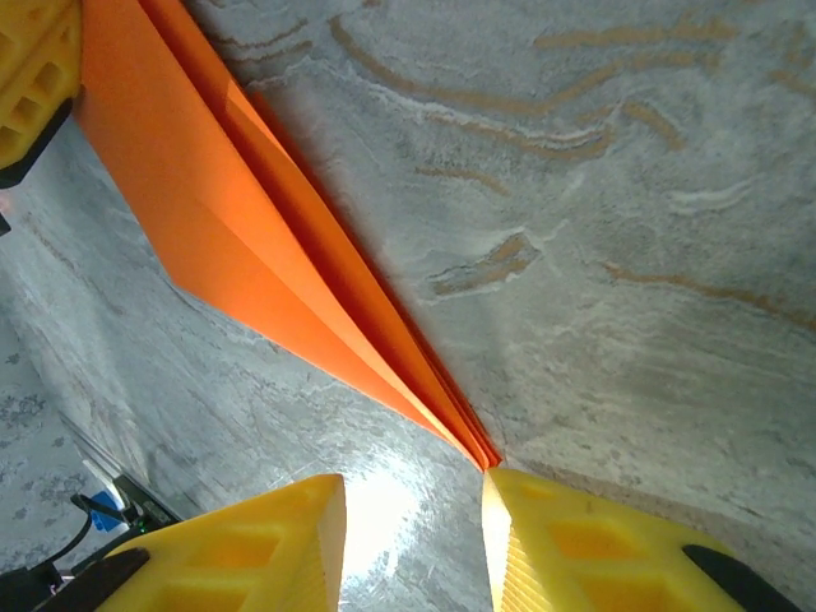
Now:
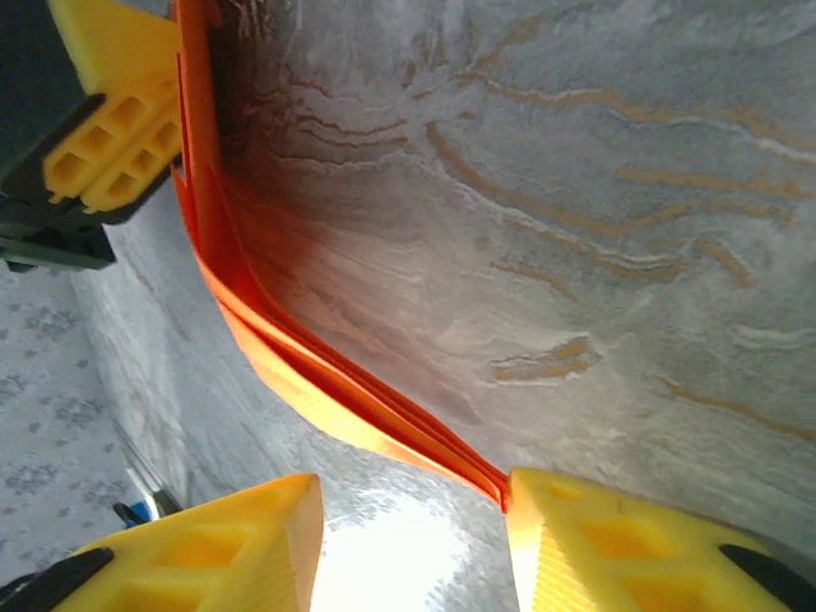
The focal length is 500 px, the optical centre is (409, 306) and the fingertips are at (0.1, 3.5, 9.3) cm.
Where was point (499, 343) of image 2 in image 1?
[434, 256]
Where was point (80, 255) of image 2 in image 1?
out of view
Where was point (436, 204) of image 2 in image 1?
[352, 113]
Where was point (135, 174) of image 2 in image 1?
[18, 126]
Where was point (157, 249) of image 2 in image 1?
[67, 218]
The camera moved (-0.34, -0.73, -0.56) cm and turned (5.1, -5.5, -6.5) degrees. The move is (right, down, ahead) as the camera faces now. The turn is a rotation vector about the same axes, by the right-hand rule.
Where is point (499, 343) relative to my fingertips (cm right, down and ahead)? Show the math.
Same point in image 1: (434, 256)
Lens distortion: small
Without the rotation = (434, 256) rotated by (-5.1, 5.5, 6.5) degrees = (485, 306)
Parallax in y = 306 - 343 = -37 px
Pixels from centre = 306 - 306 = 0 px
Depth = (focal length * move down - pixels from centre * move ahead) / parallax = (500 * (-0.73) - 0 * (-0.56)) / (-37) = (-365 - 0) / (-37) = -365 / (-37) = 9.9 cm
Right of the camera = (x - centre x) * depth / focal length = (499 - 409) * 9.9 / 500 = 1.8 cm
Down from the camera = (y - centre y) * depth / focal length = (343 - 306) * 9.9 / 500 = 0.7 cm
From the fingertips = (right, down, depth) - fingertips = (1.8, 0.7, 9.9) - (0.1, 3.5, 9.3) = (1.7, -2.8, 0.6) cm
Would the fingertips close on that exact spot? no
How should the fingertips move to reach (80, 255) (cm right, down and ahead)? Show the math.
Same point in image 1: out of view, so can't triangulate
Depth by eye: about 18.7 cm
Right of the camera: about -12.5 cm
Down from the camera: about -1.9 cm
From the fingertips = (right, down, depth) - fingertips = (-12.5, -1.9, 18.7) - (0.1, 3.5, 9.3) = (-12.6, -5.4, 9.4) cm
Would the fingertips close on that exact spot? no
